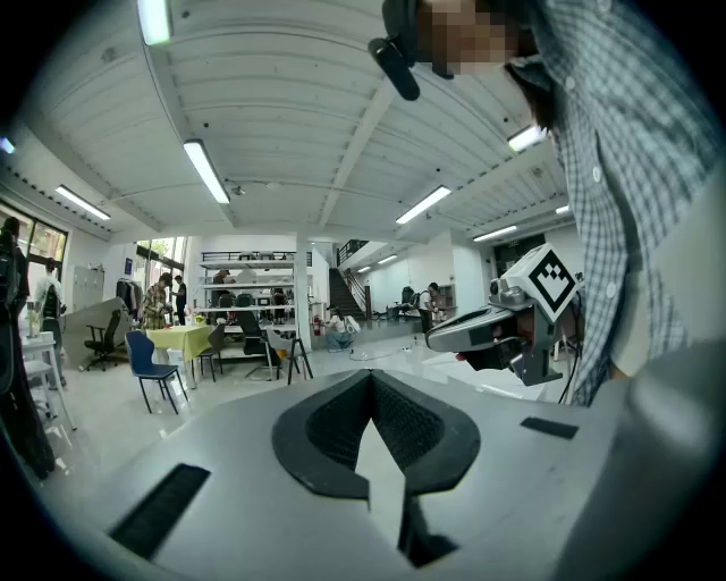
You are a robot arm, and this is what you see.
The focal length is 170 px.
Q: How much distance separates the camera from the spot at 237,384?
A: 181.0 centimetres
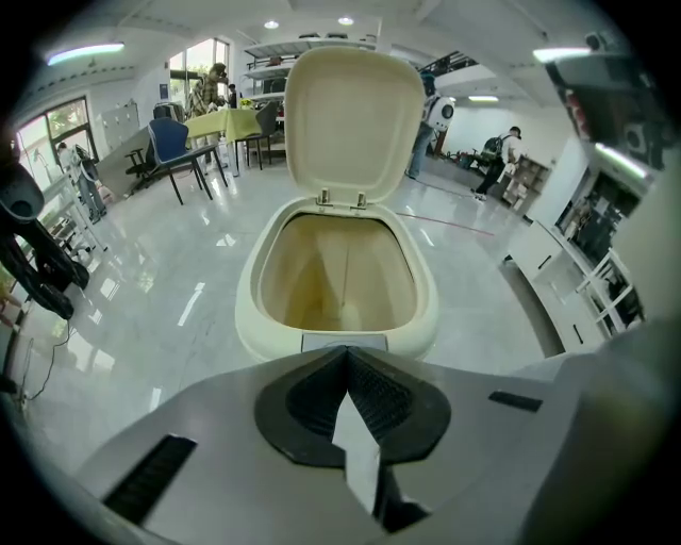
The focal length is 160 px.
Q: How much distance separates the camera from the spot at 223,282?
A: 59.1 centimetres
